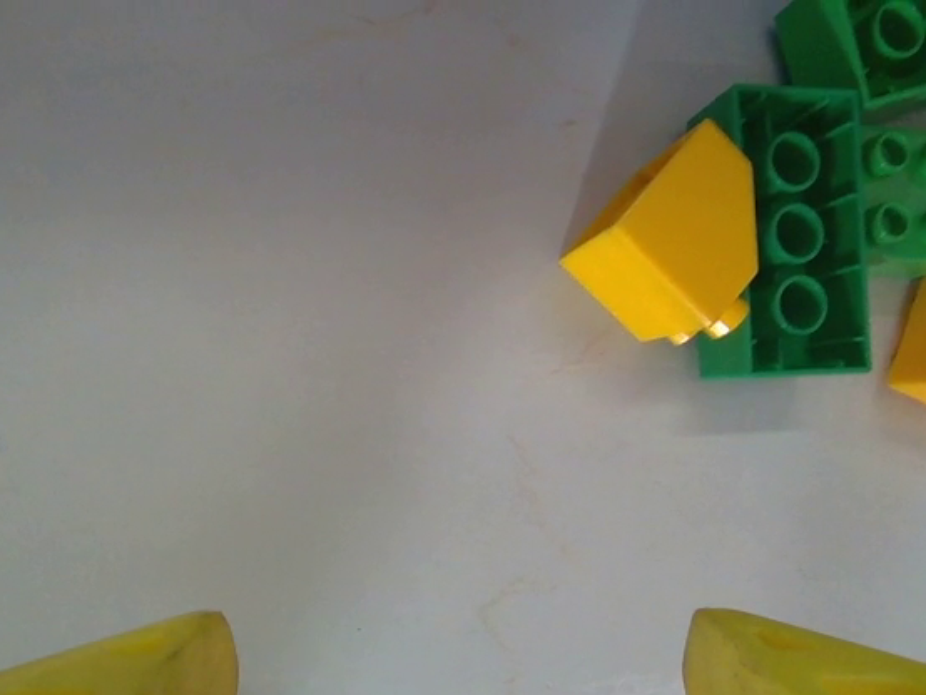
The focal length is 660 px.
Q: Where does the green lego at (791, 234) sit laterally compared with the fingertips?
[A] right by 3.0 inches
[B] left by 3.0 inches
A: A
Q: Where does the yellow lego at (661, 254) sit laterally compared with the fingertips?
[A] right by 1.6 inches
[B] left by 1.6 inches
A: A
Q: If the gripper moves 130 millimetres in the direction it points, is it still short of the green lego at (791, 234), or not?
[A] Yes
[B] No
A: B
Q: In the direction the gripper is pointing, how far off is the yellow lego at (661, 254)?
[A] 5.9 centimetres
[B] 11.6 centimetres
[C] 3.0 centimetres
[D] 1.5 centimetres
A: A
